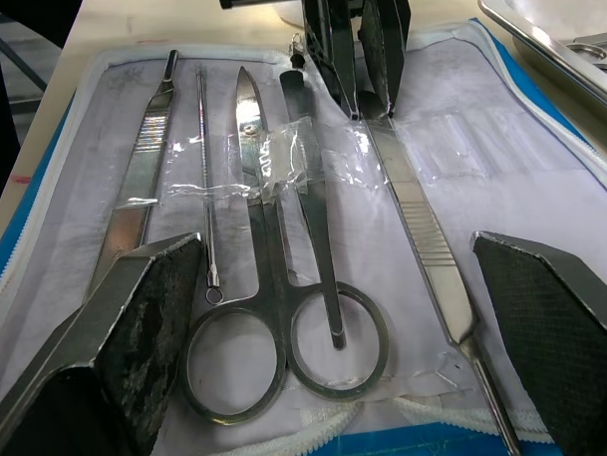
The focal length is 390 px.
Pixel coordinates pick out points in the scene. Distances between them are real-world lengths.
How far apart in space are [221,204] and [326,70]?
0.201ft

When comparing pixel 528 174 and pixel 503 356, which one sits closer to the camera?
pixel 503 356

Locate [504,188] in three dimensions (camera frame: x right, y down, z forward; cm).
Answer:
(5.9, -1.2, 11.4)

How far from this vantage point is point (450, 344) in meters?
0.086

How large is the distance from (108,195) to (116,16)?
0.564 ft

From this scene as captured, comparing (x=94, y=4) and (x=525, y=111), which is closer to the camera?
(x=525, y=111)

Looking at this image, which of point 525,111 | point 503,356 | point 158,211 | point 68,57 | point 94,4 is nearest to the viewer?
point 503,356

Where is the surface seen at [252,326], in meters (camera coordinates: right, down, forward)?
(-0.012, 0.023, 0.090)

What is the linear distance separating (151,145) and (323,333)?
8.6 centimetres

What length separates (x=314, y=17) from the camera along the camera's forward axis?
133mm

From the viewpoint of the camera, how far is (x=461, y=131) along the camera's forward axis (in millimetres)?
132

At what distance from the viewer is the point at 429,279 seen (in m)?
0.096

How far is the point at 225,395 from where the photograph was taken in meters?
0.080

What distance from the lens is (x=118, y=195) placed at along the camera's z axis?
0.373ft

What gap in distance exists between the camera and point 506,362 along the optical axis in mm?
84

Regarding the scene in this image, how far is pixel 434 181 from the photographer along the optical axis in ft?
0.384

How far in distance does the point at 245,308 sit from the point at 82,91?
0.376 feet

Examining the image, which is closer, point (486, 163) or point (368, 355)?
point (368, 355)

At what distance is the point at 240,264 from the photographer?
10.0cm

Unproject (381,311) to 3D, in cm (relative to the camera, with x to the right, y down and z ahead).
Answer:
(1.8, 2.0, 9.2)

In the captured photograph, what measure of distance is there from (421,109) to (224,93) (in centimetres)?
7.5

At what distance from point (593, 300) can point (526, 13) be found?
0.181 meters

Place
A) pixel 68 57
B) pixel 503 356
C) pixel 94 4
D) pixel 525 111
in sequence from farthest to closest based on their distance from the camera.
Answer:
pixel 94 4 > pixel 68 57 > pixel 525 111 > pixel 503 356
